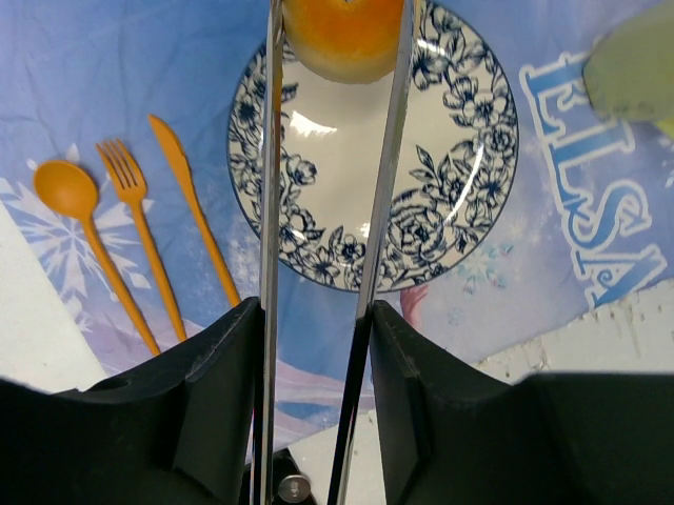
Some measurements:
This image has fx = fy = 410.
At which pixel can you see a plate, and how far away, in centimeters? (x=463, y=138), 32.0 centimetres
